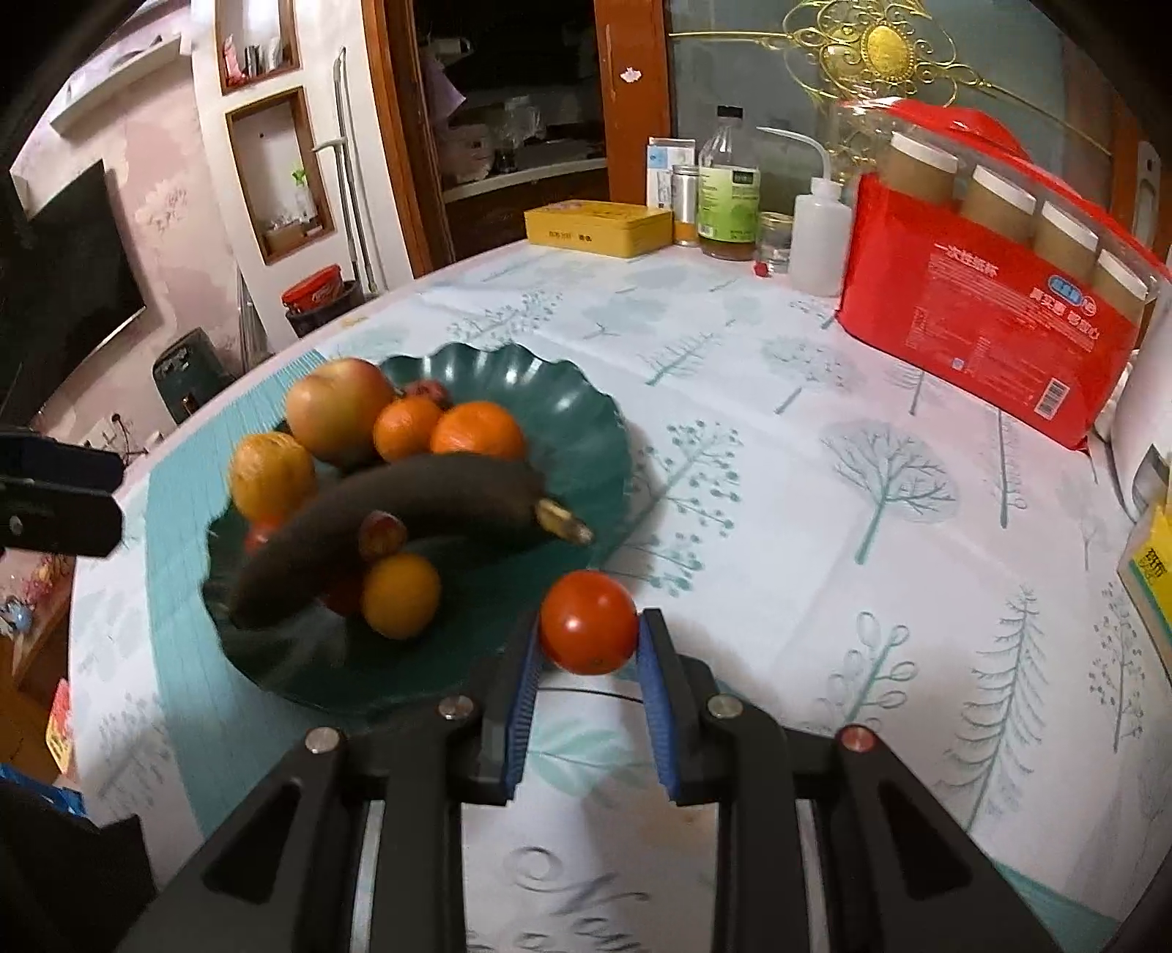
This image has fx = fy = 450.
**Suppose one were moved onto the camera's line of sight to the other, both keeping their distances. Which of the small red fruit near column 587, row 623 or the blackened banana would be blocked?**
The blackened banana.

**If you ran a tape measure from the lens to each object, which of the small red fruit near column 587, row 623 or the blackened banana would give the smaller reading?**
The small red fruit.

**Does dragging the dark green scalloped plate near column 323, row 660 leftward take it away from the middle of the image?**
Yes.

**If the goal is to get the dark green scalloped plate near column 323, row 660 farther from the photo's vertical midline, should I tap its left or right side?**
Right.

